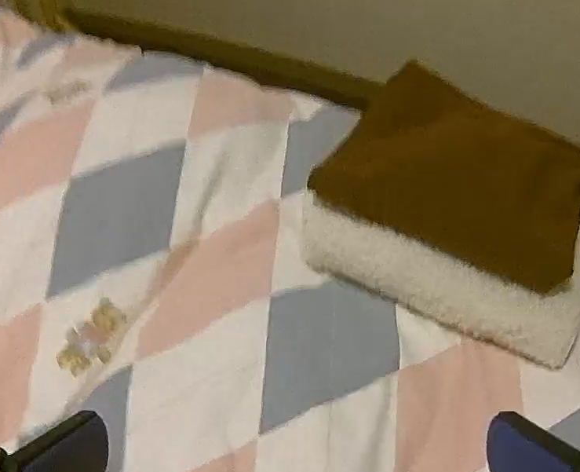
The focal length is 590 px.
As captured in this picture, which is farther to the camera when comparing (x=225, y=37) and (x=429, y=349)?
(x=225, y=37)

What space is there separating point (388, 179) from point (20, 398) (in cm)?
41.5

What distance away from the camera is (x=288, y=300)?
0.57 m

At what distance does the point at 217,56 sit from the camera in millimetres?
1996

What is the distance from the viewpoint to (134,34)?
2.12 meters

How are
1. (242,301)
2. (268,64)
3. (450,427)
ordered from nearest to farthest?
(450,427) → (242,301) → (268,64)

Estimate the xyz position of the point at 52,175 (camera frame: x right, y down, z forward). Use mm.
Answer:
(-275, -73, 638)

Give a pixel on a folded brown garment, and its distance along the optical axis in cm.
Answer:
(460, 183), 53.8 cm

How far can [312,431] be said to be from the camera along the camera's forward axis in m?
0.48

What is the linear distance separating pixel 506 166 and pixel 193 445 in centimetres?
39.4

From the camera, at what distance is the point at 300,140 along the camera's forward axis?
74.0 centimetres

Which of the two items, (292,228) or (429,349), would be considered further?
(292,228)

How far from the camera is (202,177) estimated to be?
67.3cm

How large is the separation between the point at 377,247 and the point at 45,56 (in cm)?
65.7

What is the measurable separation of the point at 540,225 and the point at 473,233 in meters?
0.07

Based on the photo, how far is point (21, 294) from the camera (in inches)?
22.45

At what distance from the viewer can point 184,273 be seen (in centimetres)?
60.9

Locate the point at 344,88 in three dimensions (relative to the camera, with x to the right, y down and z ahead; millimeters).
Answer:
(174, -475, 1834)
